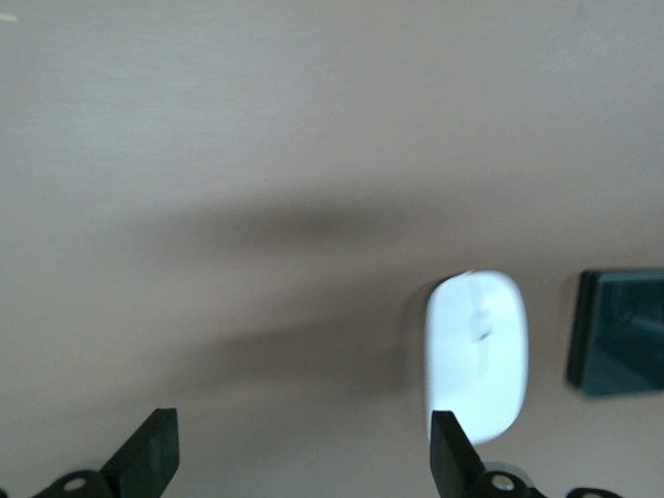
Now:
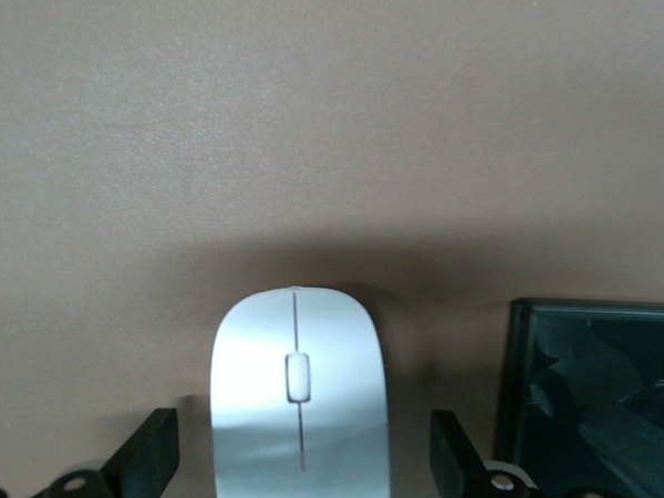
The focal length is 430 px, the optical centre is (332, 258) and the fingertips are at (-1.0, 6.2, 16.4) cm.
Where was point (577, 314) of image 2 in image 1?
[631, 280]
